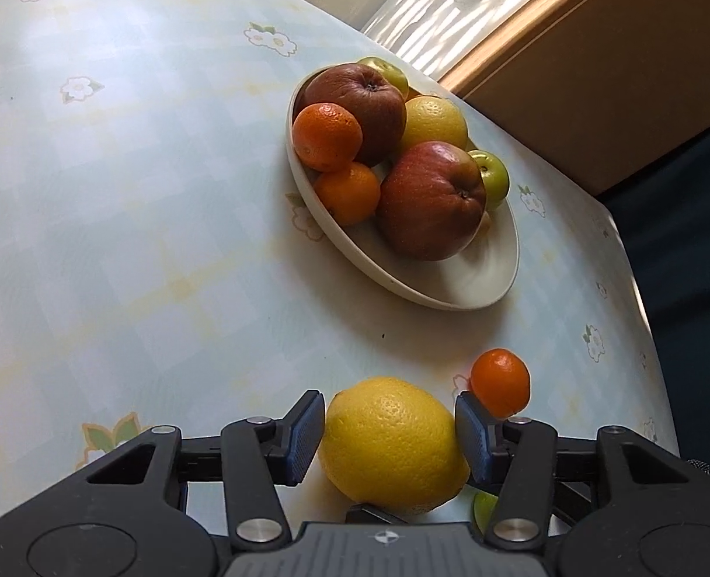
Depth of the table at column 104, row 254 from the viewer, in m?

0.168 m

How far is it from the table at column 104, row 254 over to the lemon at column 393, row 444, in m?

0.143 m

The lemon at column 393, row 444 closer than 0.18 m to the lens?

yep

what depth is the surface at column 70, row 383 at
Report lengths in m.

0.139 m

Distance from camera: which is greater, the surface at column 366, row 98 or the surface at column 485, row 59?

the surface at column 485, row 59

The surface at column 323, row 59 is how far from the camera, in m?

0.329 m

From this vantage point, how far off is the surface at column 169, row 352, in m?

0.170 m

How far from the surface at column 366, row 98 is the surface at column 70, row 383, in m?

0.200 m

